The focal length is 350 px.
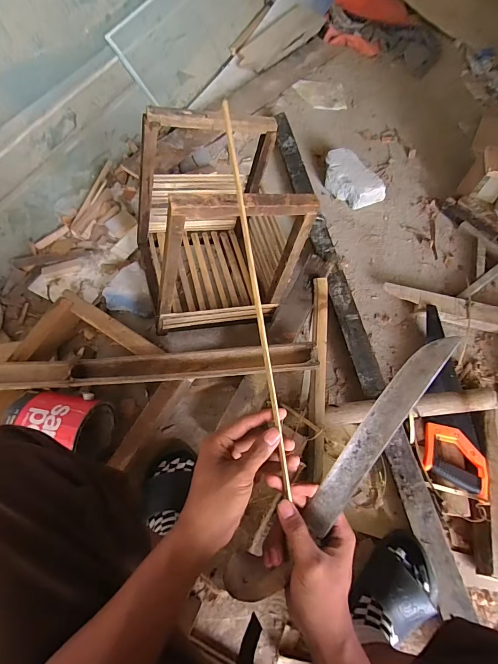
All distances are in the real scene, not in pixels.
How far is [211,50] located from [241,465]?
161.4 cm

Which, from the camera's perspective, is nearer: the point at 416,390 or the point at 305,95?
the point at 416,390

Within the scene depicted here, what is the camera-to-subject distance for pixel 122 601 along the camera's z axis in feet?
0.975

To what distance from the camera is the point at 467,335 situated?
889mm

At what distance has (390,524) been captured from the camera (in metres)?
0.691

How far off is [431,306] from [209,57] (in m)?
1.283

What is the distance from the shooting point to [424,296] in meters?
0.910

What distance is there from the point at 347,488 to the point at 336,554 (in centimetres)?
6.4

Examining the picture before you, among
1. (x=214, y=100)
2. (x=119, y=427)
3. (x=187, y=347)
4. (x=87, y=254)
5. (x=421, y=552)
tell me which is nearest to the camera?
(x=421, y=552)

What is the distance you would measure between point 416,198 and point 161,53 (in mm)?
1009

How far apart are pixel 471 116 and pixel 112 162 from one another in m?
1.264

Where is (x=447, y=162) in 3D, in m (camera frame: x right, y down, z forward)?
(0.665, -0.569, 1.170)

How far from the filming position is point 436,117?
4.120 ft

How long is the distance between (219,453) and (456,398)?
58.6 cm

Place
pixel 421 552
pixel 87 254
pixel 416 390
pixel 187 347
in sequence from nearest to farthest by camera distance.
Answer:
1. pixel 416 390
2. pixel 421 552
3. pixel 187 347
4. pixel 87 254

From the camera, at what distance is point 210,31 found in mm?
1352

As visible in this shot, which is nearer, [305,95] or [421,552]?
[421,552]

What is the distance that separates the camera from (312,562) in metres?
0.326

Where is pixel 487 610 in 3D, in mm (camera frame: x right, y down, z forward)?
(446, 521, 650)

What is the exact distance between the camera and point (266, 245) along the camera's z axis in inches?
33.96

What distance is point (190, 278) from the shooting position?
891 millimetres

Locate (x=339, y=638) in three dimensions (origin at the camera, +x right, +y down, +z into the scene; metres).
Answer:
(0.084, 0.283, 0.322)

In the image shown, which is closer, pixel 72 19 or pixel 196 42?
pixel 72 19
